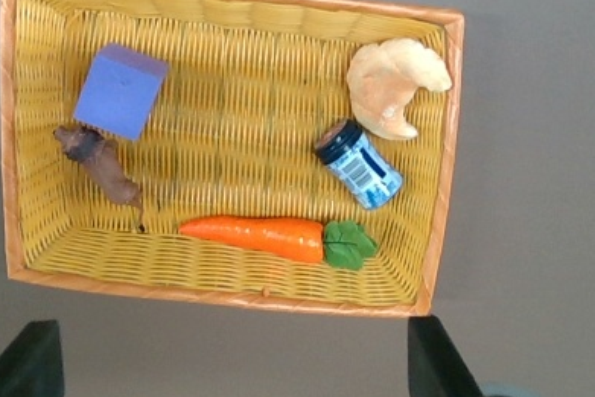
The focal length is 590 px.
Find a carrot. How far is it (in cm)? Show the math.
Pixel: (300, 239)
Opposite edges: (184, 235), (375, 246)
Size in pixels = √((375 − 184)² + (246 − 235)²) = 191 px
Real size ≈ 18.9 cm
Depth = focal length × real size ÷ size in pixels = 590 × 18.9 ÷ 191 = 58.4 cm
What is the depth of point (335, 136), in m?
0.537
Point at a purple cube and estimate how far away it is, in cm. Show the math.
Pixel: (125, 79)
Opposite edges: (105, 130), (135, 51)
Size in pixels = √((135 − 105)² + (130 − 51)²) = 85 px
Real size ≈ 7.5 cm
Depth = focal length × real size ÷ size in pixels = 590 × 7.5 ÷ 85 = 52.1 cm
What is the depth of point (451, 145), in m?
0.517
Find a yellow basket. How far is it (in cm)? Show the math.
Pixel: (253, 87)
Opposite edges: (1, 123), (453, 168)
Size in pixels = √((453 − 1)² + (168 − 123)²) = 454 px
Real size ≈ 39.4 cm
Depth = focal length × real size ÷ size in pixels = 590 × 39.4 ÷ 454 = 51.2 cm
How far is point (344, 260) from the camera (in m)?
0.559
